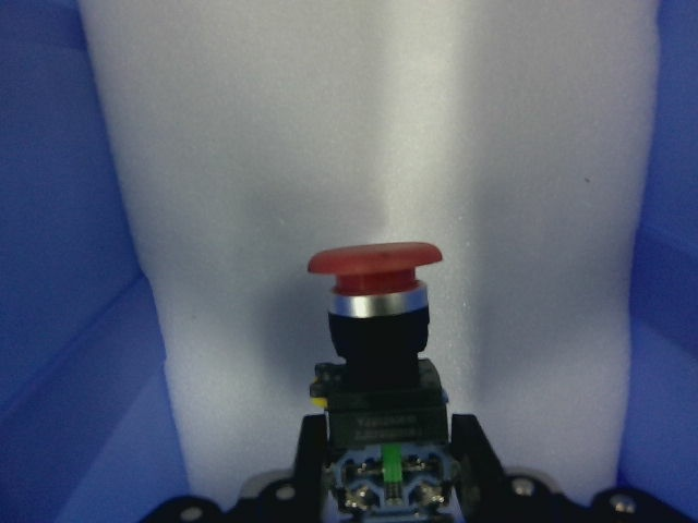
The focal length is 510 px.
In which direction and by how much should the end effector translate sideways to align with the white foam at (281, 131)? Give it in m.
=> Left by 0.034 m.
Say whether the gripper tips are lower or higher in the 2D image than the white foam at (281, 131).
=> Lower.
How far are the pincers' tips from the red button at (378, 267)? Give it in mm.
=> 60 mm.
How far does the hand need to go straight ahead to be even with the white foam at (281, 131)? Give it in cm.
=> 1.3 cm.
